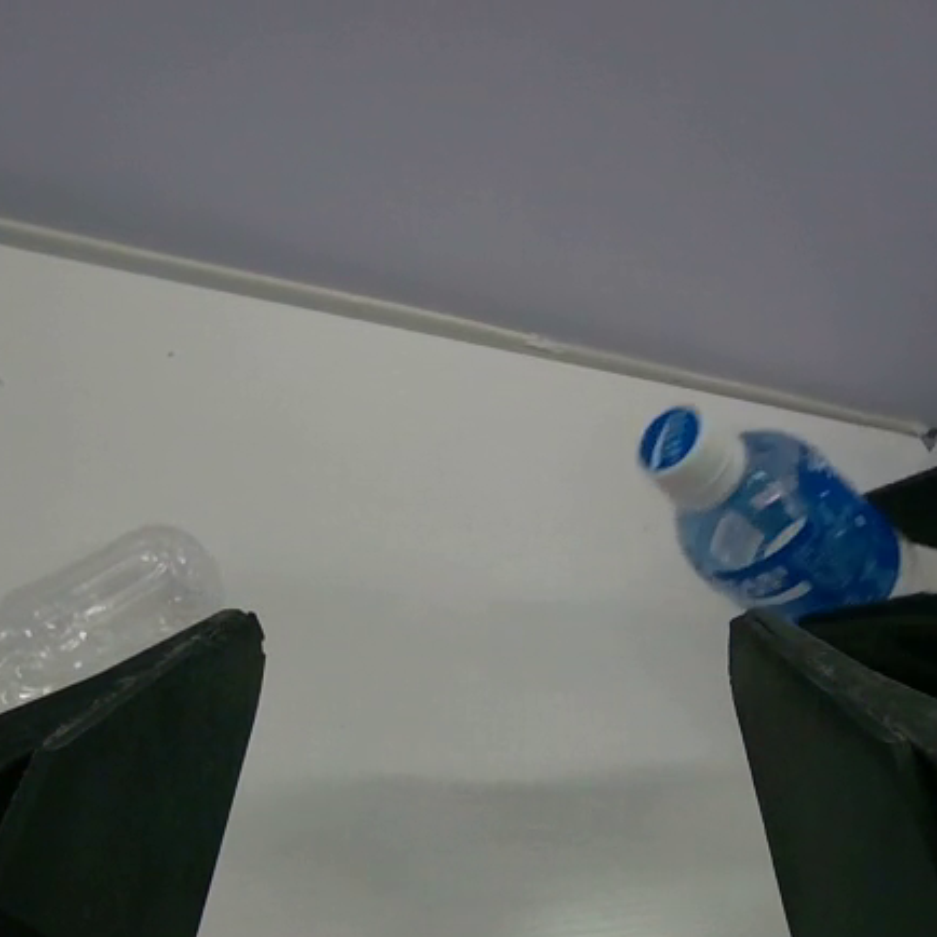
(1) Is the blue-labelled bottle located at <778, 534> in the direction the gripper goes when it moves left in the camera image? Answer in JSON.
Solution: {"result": "no"}
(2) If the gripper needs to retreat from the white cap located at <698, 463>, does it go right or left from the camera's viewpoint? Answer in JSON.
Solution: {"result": "left"}
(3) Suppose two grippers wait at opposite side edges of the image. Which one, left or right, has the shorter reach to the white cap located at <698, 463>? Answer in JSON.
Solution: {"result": "right"}
